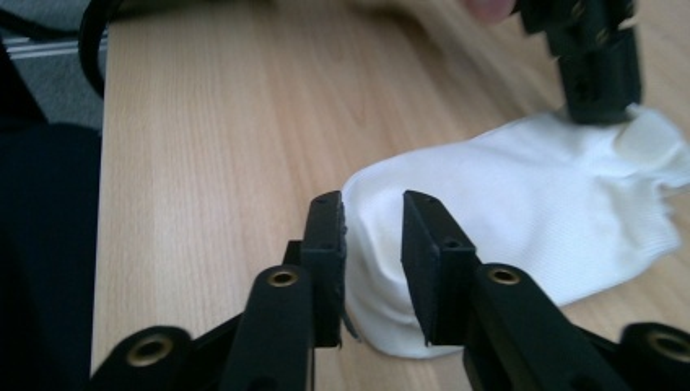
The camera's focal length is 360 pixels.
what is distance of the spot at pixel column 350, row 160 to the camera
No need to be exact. 172 millimeters.
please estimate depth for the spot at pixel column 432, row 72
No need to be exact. 208 millimeters.
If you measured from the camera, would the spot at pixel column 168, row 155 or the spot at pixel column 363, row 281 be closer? The spot at pixel column 363, row 281.
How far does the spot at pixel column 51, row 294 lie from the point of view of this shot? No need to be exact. 172 millimeters.
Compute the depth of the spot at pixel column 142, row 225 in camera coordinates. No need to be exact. 148 millimeters.
